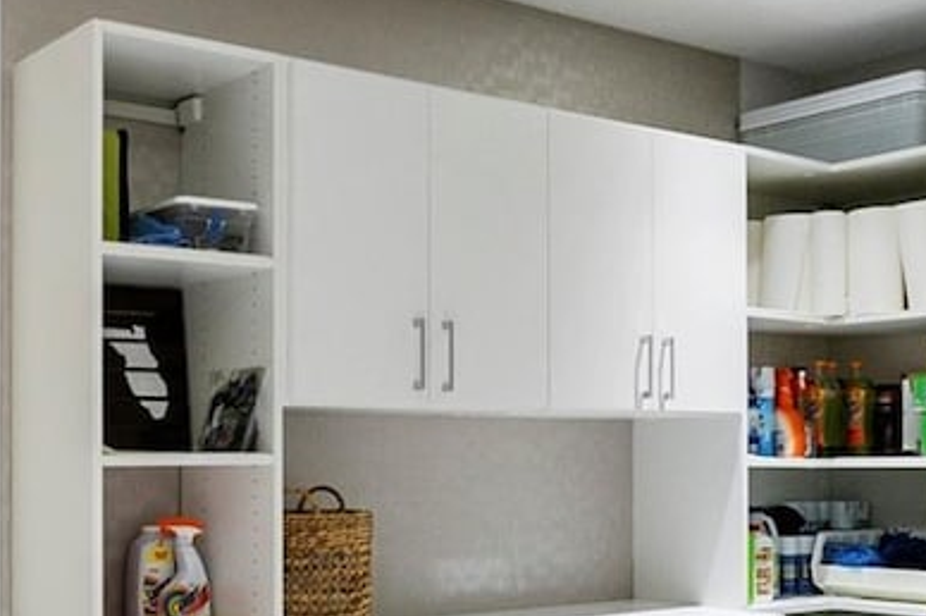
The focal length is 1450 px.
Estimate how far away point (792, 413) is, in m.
4.172
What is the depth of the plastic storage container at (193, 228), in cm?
291.8
